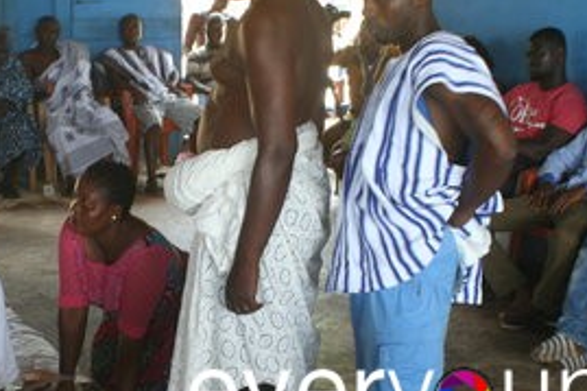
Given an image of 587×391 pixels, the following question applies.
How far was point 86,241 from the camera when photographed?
377cm

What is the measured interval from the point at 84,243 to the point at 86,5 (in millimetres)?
5823

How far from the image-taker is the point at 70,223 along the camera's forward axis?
3.79 m

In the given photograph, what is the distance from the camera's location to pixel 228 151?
10.7ft

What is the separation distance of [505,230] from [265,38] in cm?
296

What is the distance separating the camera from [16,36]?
907 cm

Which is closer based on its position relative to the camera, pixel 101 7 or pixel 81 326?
pixel 81 326

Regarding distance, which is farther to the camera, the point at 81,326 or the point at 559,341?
the point at 559,341

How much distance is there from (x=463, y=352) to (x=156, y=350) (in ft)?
5.11

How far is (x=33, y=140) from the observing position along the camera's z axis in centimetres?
825

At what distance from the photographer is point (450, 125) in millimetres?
2751

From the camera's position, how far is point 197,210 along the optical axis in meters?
3.33

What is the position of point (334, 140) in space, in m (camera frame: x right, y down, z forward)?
(0.22, -0.30, 6.25)

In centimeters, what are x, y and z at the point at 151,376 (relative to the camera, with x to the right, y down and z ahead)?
(-51, 65, 401)

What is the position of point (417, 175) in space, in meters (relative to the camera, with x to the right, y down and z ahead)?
(0.30, -0.05, 2.78)

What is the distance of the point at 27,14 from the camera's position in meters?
9.08

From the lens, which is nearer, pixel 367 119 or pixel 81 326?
pixel 367 119

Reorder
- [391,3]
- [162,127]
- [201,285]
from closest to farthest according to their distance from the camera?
1. [391,3]
2. [201,285]
3. [162,127]

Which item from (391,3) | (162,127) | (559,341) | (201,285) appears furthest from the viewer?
(162,127)

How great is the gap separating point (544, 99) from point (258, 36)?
312cm

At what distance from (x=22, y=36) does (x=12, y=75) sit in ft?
3.48

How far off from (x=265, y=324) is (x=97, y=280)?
0.76 m

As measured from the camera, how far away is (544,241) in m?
6.08
